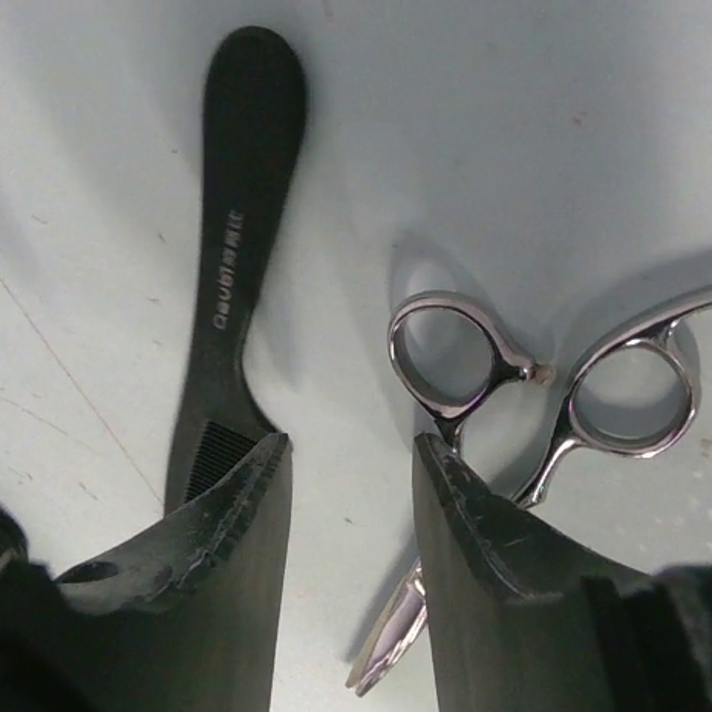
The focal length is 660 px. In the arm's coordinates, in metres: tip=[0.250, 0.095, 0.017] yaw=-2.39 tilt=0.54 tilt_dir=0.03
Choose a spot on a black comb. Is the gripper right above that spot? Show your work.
Black comb: at (256, 95)
Spot straight below the gripper: (364, 429)
Gap right in the image ≈ -0.021 m
Gap up in the image ≈ 0.073 m
Image right, in the arm's axes = (cos(yaw), sin(yaw)) = (cos(-2.39), sin(-2.39)) = (-0.731, -0.683)
Image up, in the arm's axes = (-sin(yaw), cos(yaw)) = (0.683, -0.731)
Move = gap right × image right + gap up × image up = -0.021 × (-0.731, -0.683) + 0.073 × (0.683, -0.731) = (0.065, -0.039) m
Target = tip + move = (0.250, 0.095) + (0.065, -0.039) = (0.315, 0.056) m
Length of the move = √(0.065² + (-0.039)²) = 0.076 m
Lined up (within 0.02 m)? 0.076 ≥ 0.02, so no
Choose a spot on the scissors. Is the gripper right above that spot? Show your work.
Scissors: at (643, 333)
Spot straight below the gripper: (364, 429)
Gap right in the image ≈ 0.054 m
Gap up in the image ≈ 0.037 m
Image right, in the arm's axes = (cos(yaw), sin(yaw)) = (cos(-2.39), sin(-2.39)) = (-0.731, -0.683)
Image up, in the arm's axes = (-sin(yaw), cos(yaw)) = (0.683, -0.731)
Move = gap right × image right + gap up × image up = 0.054 × (-0.731, -0.683) + 0.037 × (0.683, -0.731) = (-0.014, -0.064) m
Target = tip + move = (0.250, 0.095) + (-0.014, -0.064) = (0.236, 0.031) m
Length of the move = √((-0.014)² + (-0.064)²) = 0.066 m
Lined up (within 0.02 m)? 0.066 ≥ 0.02, so no
